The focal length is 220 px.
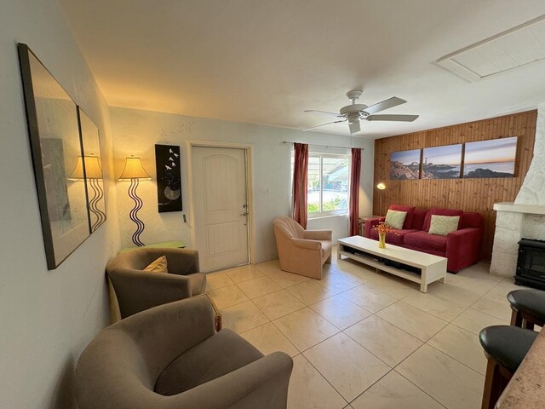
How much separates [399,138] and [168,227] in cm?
490

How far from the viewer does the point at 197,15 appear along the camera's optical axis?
131 centimetres

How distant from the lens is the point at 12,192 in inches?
26.2

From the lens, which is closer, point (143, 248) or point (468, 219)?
point (143, 248)

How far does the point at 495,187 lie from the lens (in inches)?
141

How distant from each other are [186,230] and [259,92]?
2098 millimetres

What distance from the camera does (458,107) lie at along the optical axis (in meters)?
3.01

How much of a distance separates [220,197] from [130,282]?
1.95 m

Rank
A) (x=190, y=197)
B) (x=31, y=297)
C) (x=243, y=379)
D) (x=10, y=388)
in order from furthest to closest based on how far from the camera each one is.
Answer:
(x=190, y=197), (x=243, y=379), (x=31, y=297), (x=10, y=388)

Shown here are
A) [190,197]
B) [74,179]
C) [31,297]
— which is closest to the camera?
[31,297]

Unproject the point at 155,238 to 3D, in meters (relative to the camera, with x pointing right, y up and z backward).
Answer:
(-1.58, -0.46, -3.00)

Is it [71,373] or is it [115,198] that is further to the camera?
[115,198]

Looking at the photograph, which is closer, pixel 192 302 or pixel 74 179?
pixel 74 179

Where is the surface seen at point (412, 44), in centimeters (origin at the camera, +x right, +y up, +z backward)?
(101, 115, -160)

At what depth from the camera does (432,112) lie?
10.4 ft

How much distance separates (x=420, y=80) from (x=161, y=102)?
2810 mm

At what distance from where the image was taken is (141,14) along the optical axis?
1296mm

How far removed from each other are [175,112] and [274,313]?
9.28ft

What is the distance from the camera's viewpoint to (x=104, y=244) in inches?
74.4

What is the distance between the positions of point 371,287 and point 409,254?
0.76 metres

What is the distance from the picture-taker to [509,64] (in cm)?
188

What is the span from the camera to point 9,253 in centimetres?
63

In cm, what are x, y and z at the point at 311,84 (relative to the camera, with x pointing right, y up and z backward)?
(39, 120, -222)
